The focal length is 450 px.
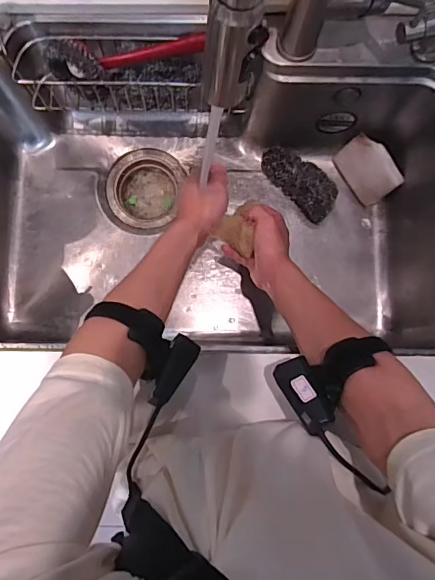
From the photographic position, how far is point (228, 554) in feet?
0.920

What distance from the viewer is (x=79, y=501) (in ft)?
0.850

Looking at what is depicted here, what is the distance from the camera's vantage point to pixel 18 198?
73.5 cm

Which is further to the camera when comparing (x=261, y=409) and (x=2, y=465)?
(x=261, y=409)

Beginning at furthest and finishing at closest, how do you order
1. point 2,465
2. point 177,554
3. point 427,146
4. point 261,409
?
1. point 427,146
2. point 261,409
3. point 177,554
4. point 2,465

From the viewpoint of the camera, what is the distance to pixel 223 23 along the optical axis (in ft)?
0.921

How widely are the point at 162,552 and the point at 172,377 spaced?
0.524ft

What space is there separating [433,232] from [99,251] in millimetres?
498

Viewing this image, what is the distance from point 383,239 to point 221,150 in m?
0.304

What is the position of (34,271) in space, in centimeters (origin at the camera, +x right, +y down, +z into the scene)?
(-29.7, -3.0, 71.5)

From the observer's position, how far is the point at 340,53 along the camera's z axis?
1.897 feet

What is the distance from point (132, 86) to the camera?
61.8 cm

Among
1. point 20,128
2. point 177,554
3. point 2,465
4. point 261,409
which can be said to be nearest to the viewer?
point 2,465

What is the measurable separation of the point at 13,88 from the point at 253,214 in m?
0.399

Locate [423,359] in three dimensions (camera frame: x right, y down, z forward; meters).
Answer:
(0.235, 0.081, 0.532)

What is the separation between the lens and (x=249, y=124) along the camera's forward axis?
29.44 inches

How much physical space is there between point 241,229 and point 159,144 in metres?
0.269

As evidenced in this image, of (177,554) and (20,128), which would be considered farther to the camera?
(20,128)

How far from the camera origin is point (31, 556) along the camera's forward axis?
216 millimetres

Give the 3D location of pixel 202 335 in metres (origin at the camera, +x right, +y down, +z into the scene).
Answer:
(-0.025, 0.075, 0.741)

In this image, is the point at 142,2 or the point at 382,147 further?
the point at 382,147

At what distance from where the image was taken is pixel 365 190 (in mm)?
745

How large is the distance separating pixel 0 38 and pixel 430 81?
21.43 inches
